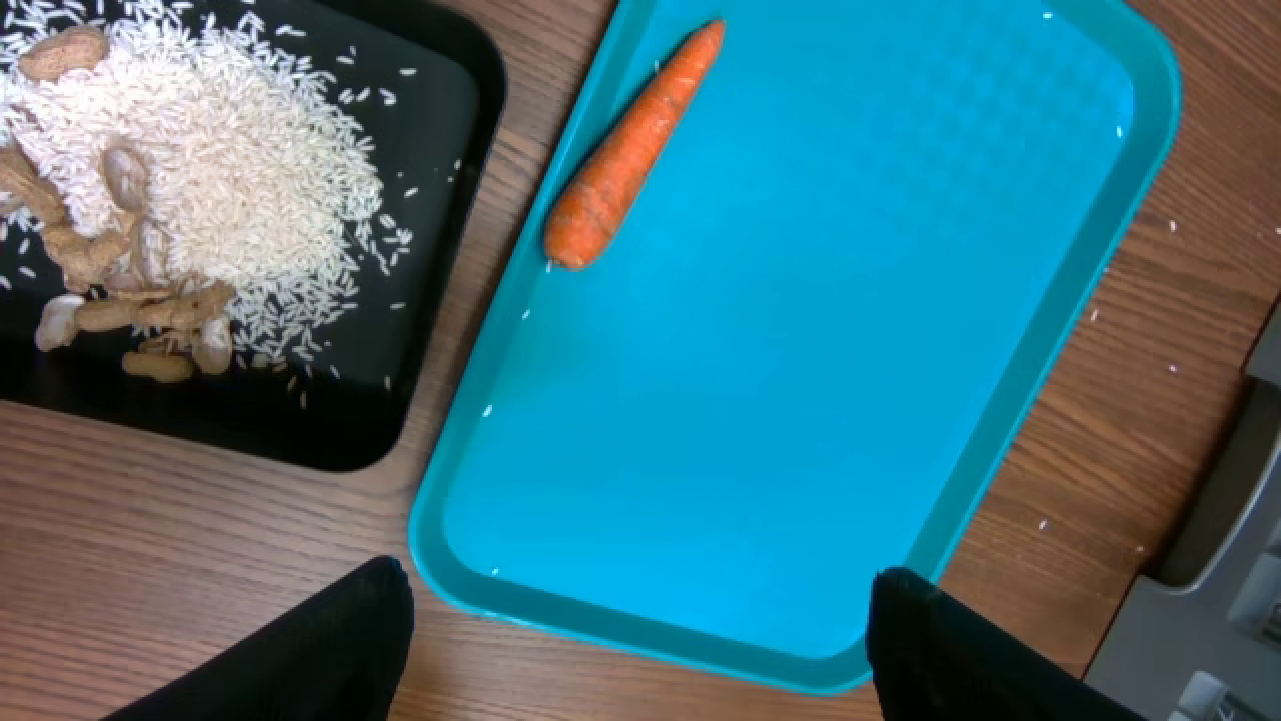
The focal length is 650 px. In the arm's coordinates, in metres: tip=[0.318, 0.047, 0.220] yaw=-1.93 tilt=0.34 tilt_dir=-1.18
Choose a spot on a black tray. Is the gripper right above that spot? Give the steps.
Black tray: at (233, 411)
Spot straight below the gripper: (522, 328)
Gap right in the image ≈ -0.126 m
Gap up in the image ≈ -0.032 m
Image right, in the arm's axes = (cos(yaw), sin(yaw)) = (cos(-1.93), sin(-1.93)) = (-0.352, -0.936)
Image up, in the arm's axes = (-sin(yaw), cos(yaw)) = (0.936, -0.352)
Move = gap right × image right + gap up × image up = -0.126 × (-0.352, -0.936) + (-0.032) × (0.936, -0.352) = (0.014, 0.129) m
New position = tip + move = (0.318, 0.047) + (0.014, 0.129) = (0.332, 0.176) m
Length of the move = √(0.014² + 0.129²) = 0.130 m
Lined up (within 0.02 m)? 0.130 ≥ 0.02, so no
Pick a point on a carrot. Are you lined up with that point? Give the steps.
Carrot: at (589, 213)
Spot straight below the gripper: (522, 328)
Gap right in the image ≈ 0.028 m
Gap up in the image ≈ 0.053 m
Image right, in the arm's axes = (cos(yaw), sin(yaw)) = (cos(-1.93), sin(-1.93)) = (-0.352, -0.936)
Image up, in the arm's axes = (-sin(yaw), cos(yaw)) = (0.936, -0.352)
Move = gap right × image right + gap up × image up = 0.028 × (-0.352, -0.936) + 0.053 × (0.936, -0.352) = (0.040, -0.045) m
New position = tip + move = (0.318, 0.047) + (0.040, -0.045) = (0.358, 0.002) m
Length of the move = √(0.040² + (-0.045)²) = 0.060 m
Lined up (within 0.02 m)? 0.060 ≥ 0.02, so no
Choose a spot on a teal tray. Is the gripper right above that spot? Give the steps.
Teal tray: at (745, 397)
Spot straight below the gripper: (522, 328)
Gap right in the image ≈ 0.116 m
Gap up in the image ≈ -0.042 m
Image right, in the arm's axes = (cos(yaw), sin(yaw)) = (cos(-1.93), sin(-1.93)) = (-0.352, -0.936)
Image up, in the arm's axes = (-sin(yaw), cos(yaw)) = (0.936, -0.352)
Move = gap right × image right + gap up × image up = 0.116 × (-0.352, -0.936) + (-0.042) × (0.936, -0.352) = (-0.080, -0.094) m
New position = tip + move = (0.318, 0.047) + (-0.080, -0.094) = (0.238, -0.047) m
Length of the move = √((-0.080)² + (-0.094)²) = 0.123 m
Lined up (within 0.02 m)? 0.123 ≥ 0.02, so no
